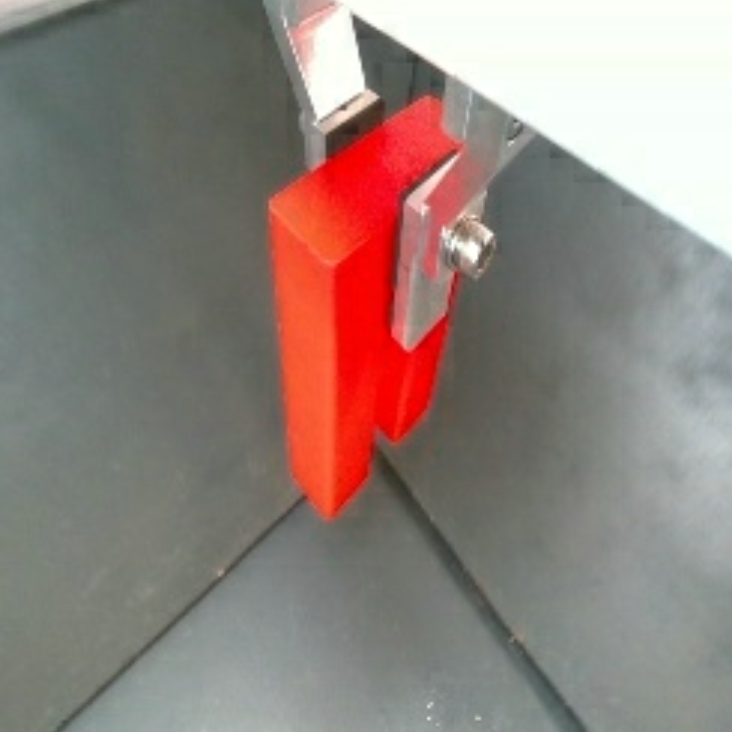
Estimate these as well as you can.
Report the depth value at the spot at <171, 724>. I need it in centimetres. 22.4 cm
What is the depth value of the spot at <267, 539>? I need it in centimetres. 26.9 cm
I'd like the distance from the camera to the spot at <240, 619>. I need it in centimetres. 24.8 cm
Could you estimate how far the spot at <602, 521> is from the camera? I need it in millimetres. 228 mm
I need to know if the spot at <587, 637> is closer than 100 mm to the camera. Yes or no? no
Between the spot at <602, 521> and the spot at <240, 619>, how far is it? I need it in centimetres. 18.9 cm
